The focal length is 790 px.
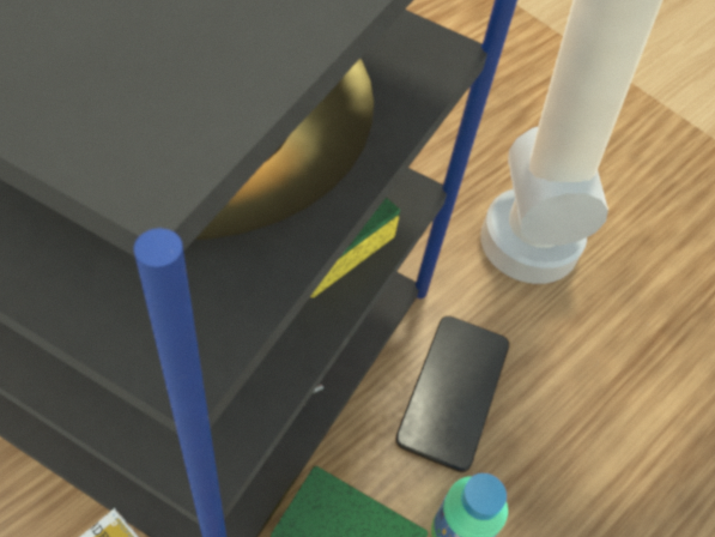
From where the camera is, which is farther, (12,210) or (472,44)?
(472,44)

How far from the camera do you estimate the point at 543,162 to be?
0.682 metres

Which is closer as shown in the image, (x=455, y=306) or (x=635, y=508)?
(x=635, y=508)

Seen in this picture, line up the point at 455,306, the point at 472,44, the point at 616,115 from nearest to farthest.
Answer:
the point at 472,44 < the point at 616,115 < the point at 455,306

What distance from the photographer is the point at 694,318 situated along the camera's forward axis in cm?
77.7

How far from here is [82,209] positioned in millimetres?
244

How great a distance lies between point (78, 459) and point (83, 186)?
1.450 feet

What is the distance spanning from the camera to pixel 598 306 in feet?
2.539

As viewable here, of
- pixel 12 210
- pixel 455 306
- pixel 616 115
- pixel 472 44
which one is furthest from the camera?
pixel 455 306

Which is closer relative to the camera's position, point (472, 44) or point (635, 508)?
point (472, 44)

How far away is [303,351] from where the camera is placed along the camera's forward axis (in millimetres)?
540

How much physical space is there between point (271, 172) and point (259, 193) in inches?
0.76

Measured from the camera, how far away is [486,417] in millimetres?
688

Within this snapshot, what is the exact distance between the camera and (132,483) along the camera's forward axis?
61.9 centimetres

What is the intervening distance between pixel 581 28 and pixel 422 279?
0.266 m

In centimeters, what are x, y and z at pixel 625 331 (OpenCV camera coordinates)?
(25.7, 6.0, 76.0)

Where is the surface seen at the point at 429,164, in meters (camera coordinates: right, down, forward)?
(0.078, -0.112, 0.859)

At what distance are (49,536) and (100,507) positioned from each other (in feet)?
0.135

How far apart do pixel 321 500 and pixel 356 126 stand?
0.299m

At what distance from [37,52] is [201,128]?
6.8cm

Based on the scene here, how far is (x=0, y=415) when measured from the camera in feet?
2.102

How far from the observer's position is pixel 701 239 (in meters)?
0.835

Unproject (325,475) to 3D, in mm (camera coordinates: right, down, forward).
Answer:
(-25, 160, 611)
